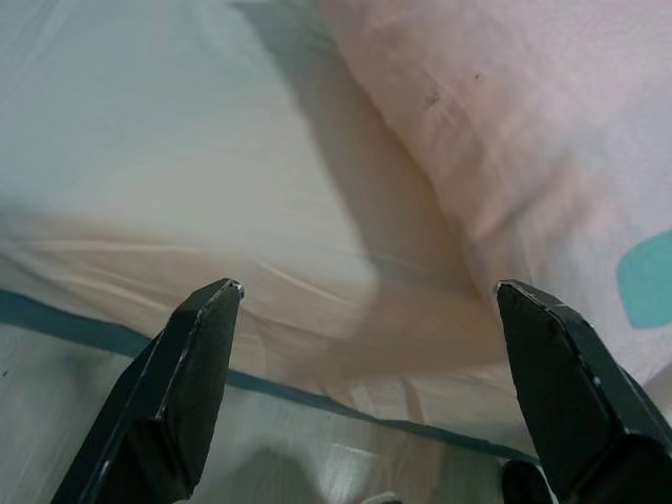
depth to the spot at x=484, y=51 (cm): 22.5
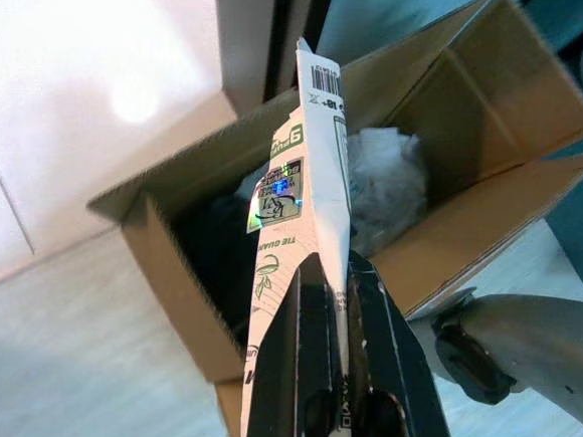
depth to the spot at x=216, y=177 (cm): 41.6
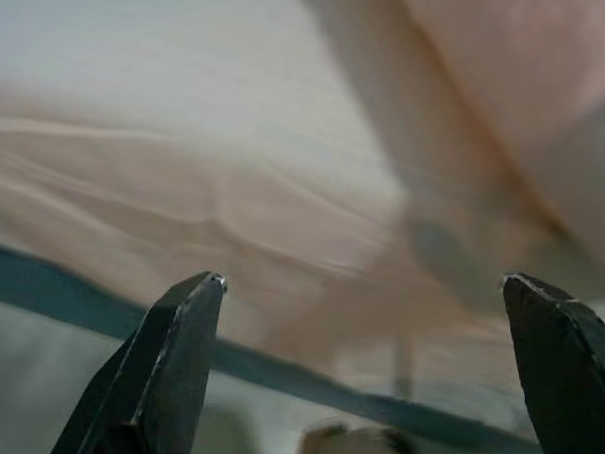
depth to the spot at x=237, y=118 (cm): 27.6
